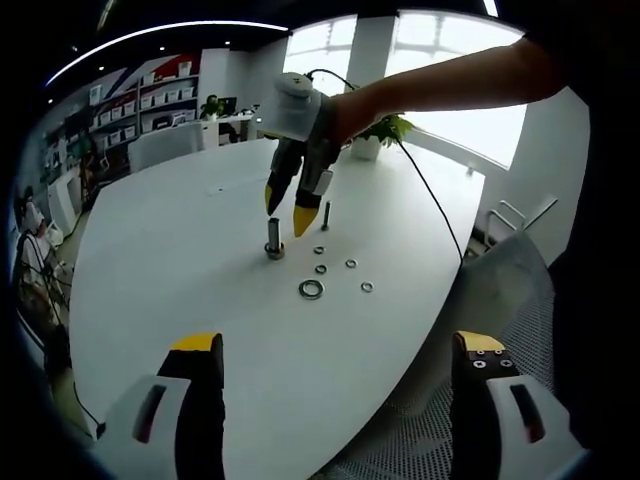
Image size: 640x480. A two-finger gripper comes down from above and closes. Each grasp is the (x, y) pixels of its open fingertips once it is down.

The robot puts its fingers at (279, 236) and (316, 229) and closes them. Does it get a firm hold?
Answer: No

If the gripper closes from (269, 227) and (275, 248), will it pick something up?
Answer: Yes

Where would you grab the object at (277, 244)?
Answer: [[261, 237], [286, 236]]

